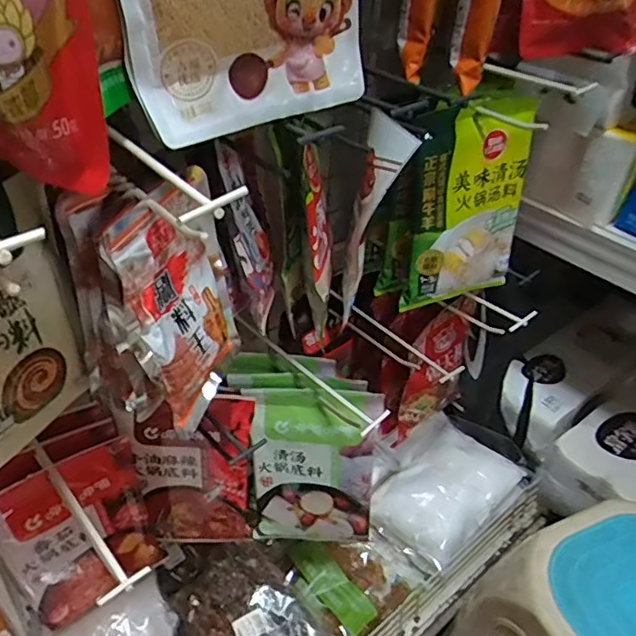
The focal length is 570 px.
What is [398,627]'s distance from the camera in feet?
2.530

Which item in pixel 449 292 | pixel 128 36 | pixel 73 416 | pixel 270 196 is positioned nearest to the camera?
pixel 128 36

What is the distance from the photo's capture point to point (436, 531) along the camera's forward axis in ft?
2.744

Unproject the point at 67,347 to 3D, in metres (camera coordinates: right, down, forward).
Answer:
(-0.186, 0.022, 0.422)

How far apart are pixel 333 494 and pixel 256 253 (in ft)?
1.058

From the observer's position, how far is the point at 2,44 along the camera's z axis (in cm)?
22.0

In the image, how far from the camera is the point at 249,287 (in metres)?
0.505

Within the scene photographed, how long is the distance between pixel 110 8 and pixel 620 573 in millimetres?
743

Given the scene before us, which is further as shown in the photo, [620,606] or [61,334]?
[620,606]

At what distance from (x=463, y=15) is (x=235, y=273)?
0.903ft

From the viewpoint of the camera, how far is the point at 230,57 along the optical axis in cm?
35.3

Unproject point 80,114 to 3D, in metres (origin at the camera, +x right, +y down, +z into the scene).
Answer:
(-0.109, -0.093, 0.261)

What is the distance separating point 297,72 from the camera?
0.380 m

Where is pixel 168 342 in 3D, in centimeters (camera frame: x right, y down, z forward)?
(-10.6, 1.7, 40.2)

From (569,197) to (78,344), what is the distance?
651 mm

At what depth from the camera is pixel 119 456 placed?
58.9cm

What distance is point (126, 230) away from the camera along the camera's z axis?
361mm

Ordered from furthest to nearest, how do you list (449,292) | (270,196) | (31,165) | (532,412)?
(532,412) → (449,292) → (270,196) → (31,165)

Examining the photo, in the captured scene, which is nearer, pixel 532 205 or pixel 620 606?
pixel 620 606

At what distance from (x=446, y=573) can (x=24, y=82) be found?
0.798 m

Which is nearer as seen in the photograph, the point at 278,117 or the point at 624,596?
the point at 278,117

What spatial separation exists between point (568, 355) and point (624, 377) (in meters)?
0.100

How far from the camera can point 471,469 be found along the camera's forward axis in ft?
2.904
